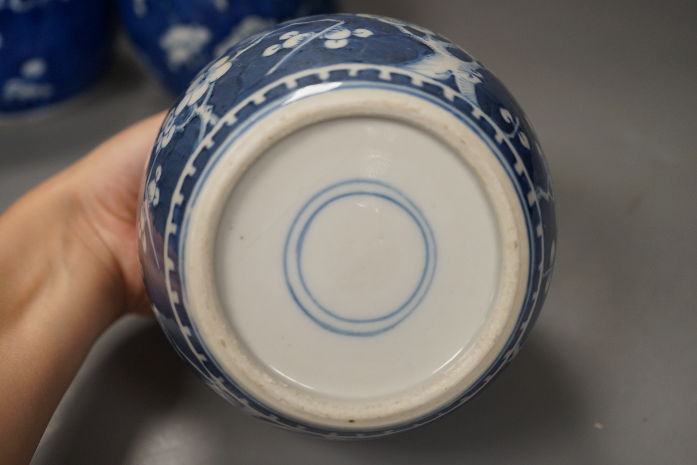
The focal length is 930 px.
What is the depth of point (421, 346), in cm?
28.4
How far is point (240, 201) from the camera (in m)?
0.274
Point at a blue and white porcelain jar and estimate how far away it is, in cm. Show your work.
Pixel: (348, 227)
Endpoints: (330, 18), (365, 436)
Apparent size = sqrt((365 - 330)^2 + (436 - 18)^2) = 419 px
True size: about 12.5 cm
Depth = focal length * true size / apparent size = 930 * 12.5 / 419 = 27.7 cm
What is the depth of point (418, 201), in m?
0.276
